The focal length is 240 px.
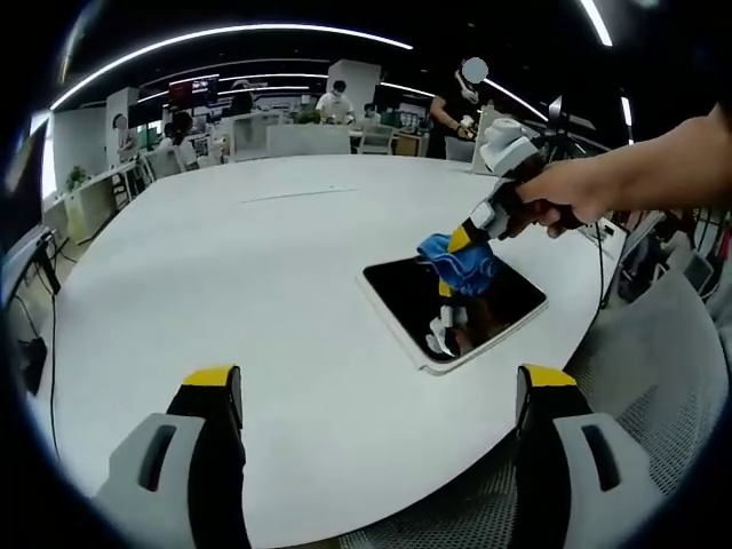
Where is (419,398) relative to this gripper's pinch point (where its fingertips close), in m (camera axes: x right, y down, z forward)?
(0.039, 0.054, 0.057)

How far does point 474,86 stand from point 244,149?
1.843 m

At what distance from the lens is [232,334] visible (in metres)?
0.213

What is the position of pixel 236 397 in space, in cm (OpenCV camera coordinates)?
(-5.8, 5.2, 8.0)

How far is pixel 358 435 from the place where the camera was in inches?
5.96

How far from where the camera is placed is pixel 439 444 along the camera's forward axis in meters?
0.147

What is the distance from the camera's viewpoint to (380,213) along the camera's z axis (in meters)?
0.500

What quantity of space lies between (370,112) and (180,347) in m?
4.452

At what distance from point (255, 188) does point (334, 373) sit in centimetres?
63.3

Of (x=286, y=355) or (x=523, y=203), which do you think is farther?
(x=523, y=203)

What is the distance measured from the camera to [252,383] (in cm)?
17.4

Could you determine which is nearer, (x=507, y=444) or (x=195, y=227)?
(x=507, y=444)

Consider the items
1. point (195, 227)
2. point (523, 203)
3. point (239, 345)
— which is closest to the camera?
point (239, 345)

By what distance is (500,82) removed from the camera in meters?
3.316

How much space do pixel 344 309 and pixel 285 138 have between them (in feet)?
3.763

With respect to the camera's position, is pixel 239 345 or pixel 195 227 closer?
pixel 239 345

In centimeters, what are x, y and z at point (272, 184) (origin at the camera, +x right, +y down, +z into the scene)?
(-30.7, -26.4, 64.9)

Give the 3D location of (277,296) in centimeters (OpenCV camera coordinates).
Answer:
(-11.4, 2.8, 26.7)

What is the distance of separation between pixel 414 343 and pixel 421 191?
559mm

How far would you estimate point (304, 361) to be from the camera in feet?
0.661

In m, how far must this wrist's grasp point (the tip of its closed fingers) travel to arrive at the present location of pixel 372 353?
0.095

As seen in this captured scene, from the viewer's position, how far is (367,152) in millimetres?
3158

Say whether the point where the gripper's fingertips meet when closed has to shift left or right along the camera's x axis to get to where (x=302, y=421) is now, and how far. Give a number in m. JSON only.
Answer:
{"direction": "left", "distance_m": 0.053}

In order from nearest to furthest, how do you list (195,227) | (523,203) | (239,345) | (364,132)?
1. (239,345)
2. (523,203)
3. (195,227)
4. (364,132)

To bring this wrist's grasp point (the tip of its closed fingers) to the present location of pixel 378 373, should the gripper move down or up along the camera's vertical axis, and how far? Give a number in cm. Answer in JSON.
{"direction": "down", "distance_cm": 3.7}

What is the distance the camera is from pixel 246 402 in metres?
0.159

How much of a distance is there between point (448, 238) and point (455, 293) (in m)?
0.100
